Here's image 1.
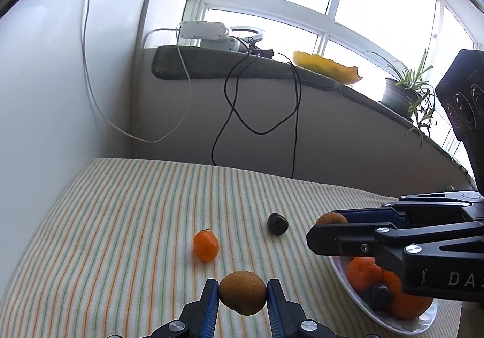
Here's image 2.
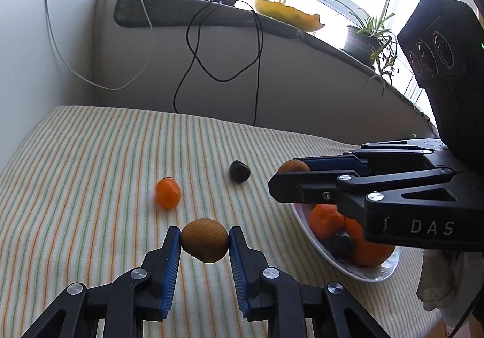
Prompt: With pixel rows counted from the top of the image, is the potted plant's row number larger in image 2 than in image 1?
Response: no

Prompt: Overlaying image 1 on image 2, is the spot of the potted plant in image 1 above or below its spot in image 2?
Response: below

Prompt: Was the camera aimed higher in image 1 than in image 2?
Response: yes

